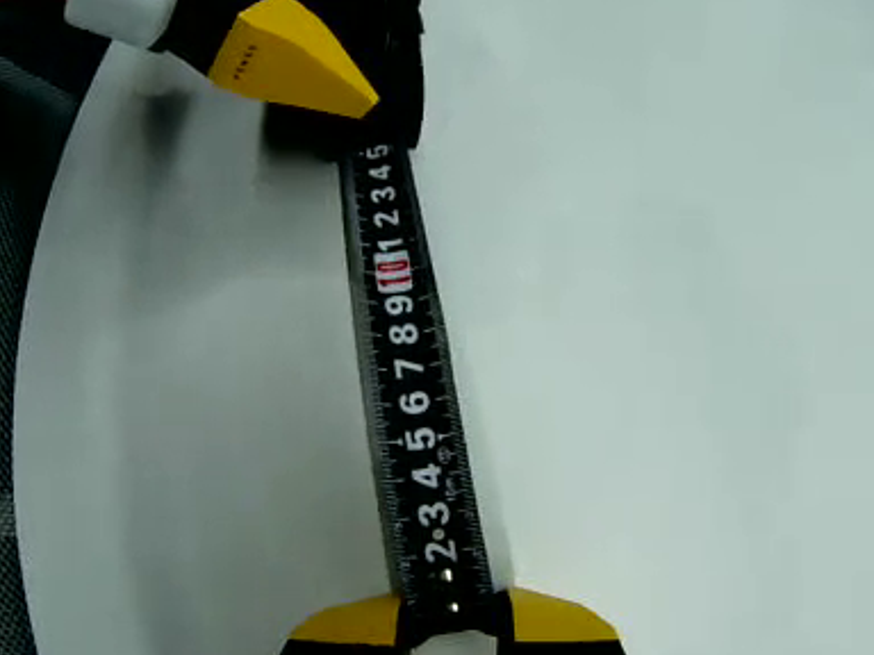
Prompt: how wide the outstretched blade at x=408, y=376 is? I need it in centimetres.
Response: 2.2 cm

